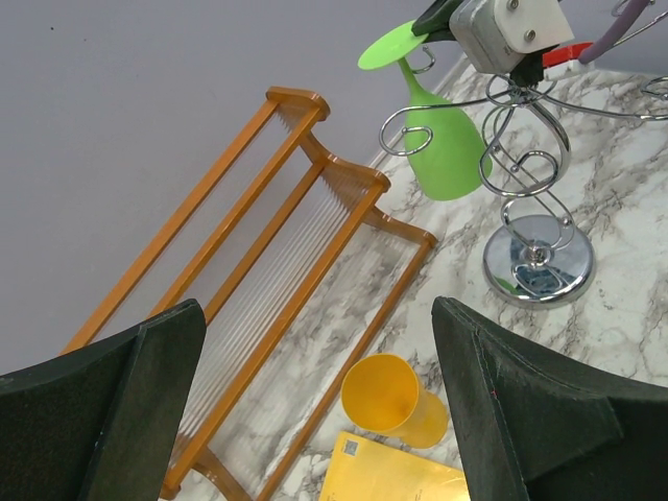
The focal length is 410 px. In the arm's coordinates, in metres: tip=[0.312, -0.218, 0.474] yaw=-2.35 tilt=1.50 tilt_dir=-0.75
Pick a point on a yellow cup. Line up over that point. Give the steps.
Yellow cup: pixel (386, 399)
Going straight down, the gripper lands at: (487, 469)
Error right in the picture ~ -0.092 m
Error up in the picture ~ 0.073 m
Picture right, in the arm's axes = (cos(yaw), sin(yaw)) = (cos(-2.35), sin(-2.35)) = (-0.703, -0.711)
Picture up, in the arm's axes = (-sin(yaw), cos(yaw)) = (0.711, -0.703)
Move = error right * picture right + error up * picture up = -0.092 * (-0.703, -0.711) + 0.073 * (0.711, -0.703) = (0.117, 0.014) m
New position = tip + move = (0.312, -0.218) + (0.117, 0.014) = (0.429, -0.204) m
Distance to move = sqrt(0.117**2 + 0.014**2) = 0.118 m
Already lined up (within 0.02 m)? 0.118 >= 0.02, so no
